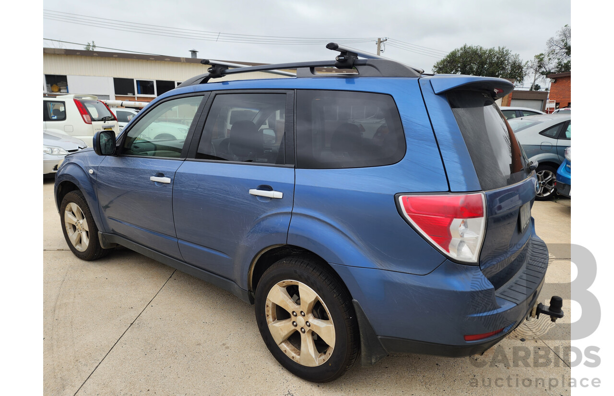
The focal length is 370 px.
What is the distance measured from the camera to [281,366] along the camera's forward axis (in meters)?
2.37

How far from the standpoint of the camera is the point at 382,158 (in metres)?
1.85

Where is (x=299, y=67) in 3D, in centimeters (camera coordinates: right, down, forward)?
(-5, -84, 236)

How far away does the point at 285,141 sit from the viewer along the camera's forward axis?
2229 millimetres

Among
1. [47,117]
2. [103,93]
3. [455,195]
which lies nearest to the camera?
[455,195]

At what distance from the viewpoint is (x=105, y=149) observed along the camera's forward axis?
3.26 m

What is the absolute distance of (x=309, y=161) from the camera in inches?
82.4

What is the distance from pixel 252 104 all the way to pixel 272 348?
5.27 feet

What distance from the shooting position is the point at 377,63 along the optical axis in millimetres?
2037

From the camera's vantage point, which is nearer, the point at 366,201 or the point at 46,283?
the point at 366,201

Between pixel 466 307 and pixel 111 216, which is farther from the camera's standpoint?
pixel 111 216

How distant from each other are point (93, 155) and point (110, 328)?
171 cm

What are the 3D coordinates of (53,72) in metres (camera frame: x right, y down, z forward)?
(-16.05, -7.94, 23.27)

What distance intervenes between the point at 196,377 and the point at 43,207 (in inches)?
217

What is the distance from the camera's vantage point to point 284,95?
2.31 m

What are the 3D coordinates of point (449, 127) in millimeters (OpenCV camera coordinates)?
(683, -339, 1761)

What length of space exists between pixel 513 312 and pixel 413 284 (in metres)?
0.54

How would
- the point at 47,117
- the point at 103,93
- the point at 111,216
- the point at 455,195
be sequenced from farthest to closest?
1. the point at 103,93
2. the point at 47,117
3. the point at 111,216
4. the point at 455,195

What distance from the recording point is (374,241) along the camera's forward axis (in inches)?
70.5

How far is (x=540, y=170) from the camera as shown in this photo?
22.6 feet

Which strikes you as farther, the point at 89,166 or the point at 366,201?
the point at 89,166

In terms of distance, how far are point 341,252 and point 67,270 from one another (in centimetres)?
321

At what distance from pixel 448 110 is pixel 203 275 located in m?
2.03
